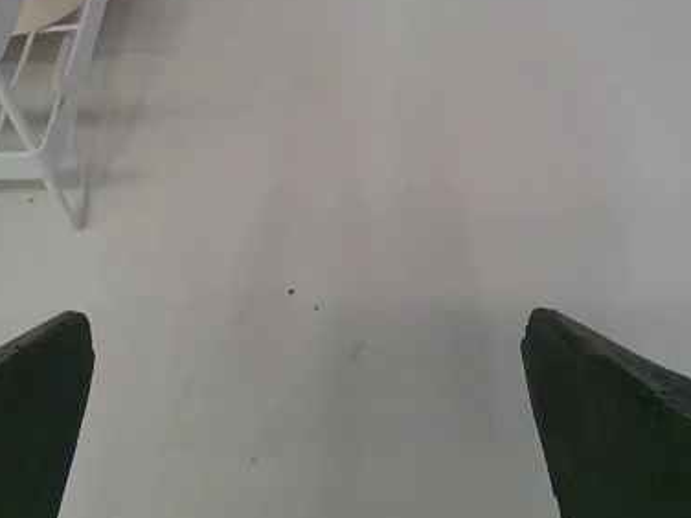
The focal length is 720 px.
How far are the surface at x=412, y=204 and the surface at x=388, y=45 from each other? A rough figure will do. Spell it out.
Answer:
One hundred three millimetres
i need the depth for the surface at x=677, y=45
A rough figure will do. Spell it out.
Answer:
Three hundred fifty-four millimetres
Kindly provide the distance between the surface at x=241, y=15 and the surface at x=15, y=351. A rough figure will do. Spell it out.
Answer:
Two hundred ninety-eight millimetres
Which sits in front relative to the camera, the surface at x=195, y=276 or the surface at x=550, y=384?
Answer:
The surface at x=550, y=384
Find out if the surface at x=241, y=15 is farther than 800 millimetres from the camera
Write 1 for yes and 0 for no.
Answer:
0
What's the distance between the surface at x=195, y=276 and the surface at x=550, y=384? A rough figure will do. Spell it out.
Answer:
One hundred seventy-nine millimetres
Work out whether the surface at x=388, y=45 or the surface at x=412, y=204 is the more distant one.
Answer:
The surface at x=388, y=45
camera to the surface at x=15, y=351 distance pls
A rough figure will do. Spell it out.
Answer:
One hundred seventeen millimetres
